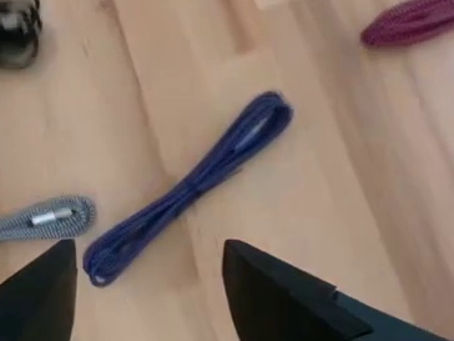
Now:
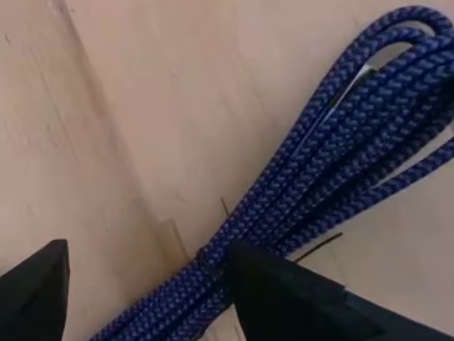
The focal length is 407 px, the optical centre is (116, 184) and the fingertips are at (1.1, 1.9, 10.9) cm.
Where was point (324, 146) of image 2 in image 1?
[231, 137]
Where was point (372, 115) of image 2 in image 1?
[249, 123]
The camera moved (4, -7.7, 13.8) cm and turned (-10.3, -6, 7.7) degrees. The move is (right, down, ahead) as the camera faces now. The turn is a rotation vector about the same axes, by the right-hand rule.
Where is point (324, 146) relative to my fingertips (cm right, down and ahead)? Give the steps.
In image 1: (231, 137)
Lens distortion: small
Without the rotation = (231, 137) rotated by (10.3, 6, -7.7) degrees = (271, 38)
Parallax in y = 38 - 146 = -108 px
Pixels from centre = 38 - 184 = -146 px
Depth = (focal length × move down - pixels from centre × move ahead) / parallax = (407 × (-7.7) - (-146) × 13.8) / (-108) = (-3133.9 - (-2014.8)) / (-108) = -1119.1 / (-108) = 10.4 cm
Right of the camera = (x - centre x) × depth / focal length = (324 - 116) × 10.4 / 407 = 5.3 cm
Down from the camera = (y - centre y) × depth / focal length = (146 - 184) × 10.4 / 407 = -1.0 cm
From the fingertips = (right, down, depth) - fingertips = (5.3, -1.0, 10.4) - (1.1, 1.9, 10.9) = (4.2, -2.9, -0.5) cm
Between the fingers? no
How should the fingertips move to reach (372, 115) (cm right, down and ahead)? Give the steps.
In image 1: (249, 123)
Lens distortion: small
Without the rotation = (249, 123) rotated by (10.3, 6, -7.7) degrees = (291, 19)
Parallax in y = 19 - 115 = -96 px
Pixels from centre = 19 - 184 = -165 px
Depth = (focal length × move down - pixels from centre × move ahead) / parallax = (407 × (-7.7) - (-165) × 13.8) / (-96) = (-3133.9 - (-2277)) / (-96) = -856.9 / (-96) = 8.9 cm
Right of the camera = (x - centre x) × depth / focal length = (372 - 116) × 8.9 / 407 = 5.6 cm
Down from the camera = (y - centre y) × depth / focal length = (115 - 184) × 8.9 / 407 = -1.5 cm
From the fingertips = (right, down, depth) - fingertips = (5.6, -1.5, 8.9) - (1.1, 1.9, 10.9) = (4.5, -3.4, -2.0) cm
Between the fingers? no
